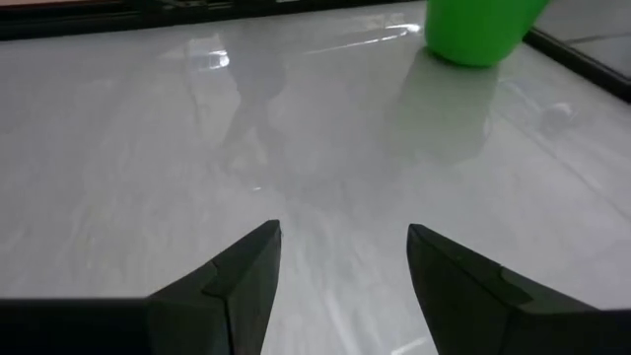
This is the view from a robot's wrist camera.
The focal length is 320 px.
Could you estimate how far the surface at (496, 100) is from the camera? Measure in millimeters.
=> 362 millimeters
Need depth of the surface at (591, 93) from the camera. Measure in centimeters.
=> 39 centimeters
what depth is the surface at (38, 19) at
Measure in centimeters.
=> 41 centimeters
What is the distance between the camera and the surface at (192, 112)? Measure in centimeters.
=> 32 centimeters
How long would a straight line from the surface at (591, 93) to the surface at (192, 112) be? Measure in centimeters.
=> 46 centimeters
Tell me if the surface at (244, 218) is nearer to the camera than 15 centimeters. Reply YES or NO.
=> NO
